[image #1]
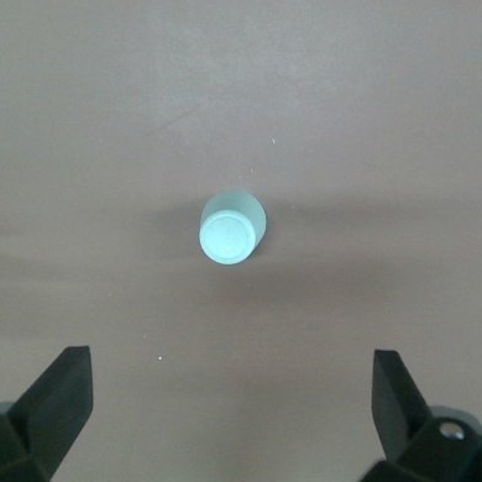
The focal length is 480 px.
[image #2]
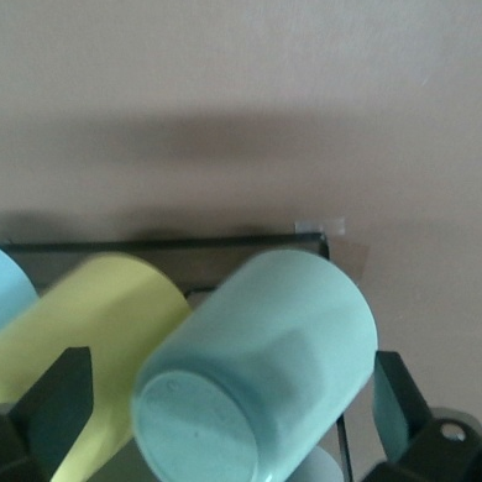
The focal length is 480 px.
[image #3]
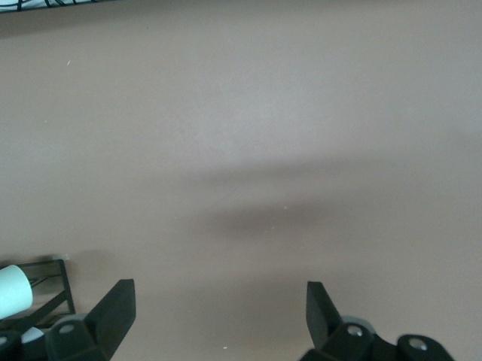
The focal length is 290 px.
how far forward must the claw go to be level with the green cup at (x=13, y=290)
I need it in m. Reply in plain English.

About 0.264 m.

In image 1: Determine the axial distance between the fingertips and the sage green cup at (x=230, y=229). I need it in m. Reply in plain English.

0.315 m in the pointing direction.

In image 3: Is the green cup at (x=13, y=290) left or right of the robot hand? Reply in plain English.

That's left.

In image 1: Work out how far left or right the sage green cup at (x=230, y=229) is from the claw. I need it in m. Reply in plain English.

Something like 0.025 m left.

